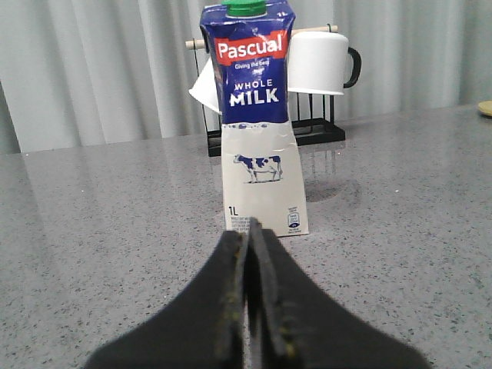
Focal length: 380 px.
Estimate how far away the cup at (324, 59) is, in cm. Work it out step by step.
Physical span ≈ 8.5 cm
Opposite edges: (322, 94), (326, 33)
Span in the image = sqrt((326 - 322)^2 + (94 - 33)^2) = 61 px
Distance from the camera = focal length * physical span / span in the image = 380 * 8.5 / 61 = 53.0 cm
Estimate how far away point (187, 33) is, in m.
0.733
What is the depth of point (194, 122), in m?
0.795
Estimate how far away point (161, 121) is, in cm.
77.4
